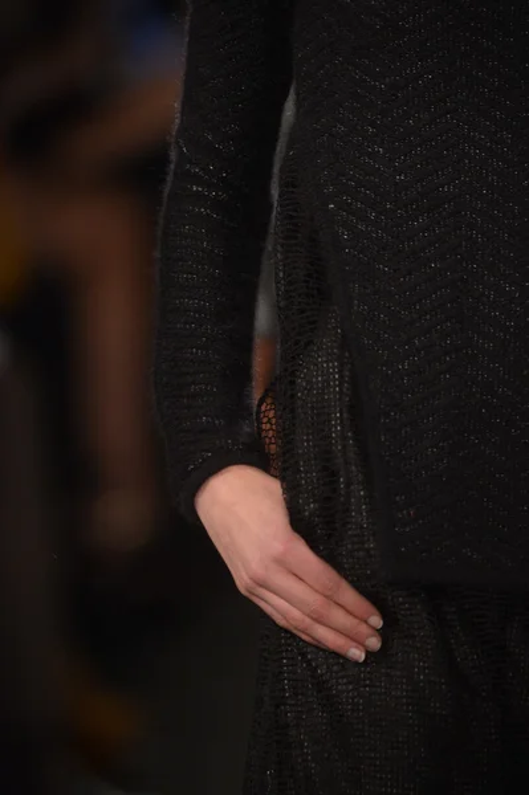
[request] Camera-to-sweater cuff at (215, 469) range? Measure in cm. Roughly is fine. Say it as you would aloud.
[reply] One hundred two centimetres
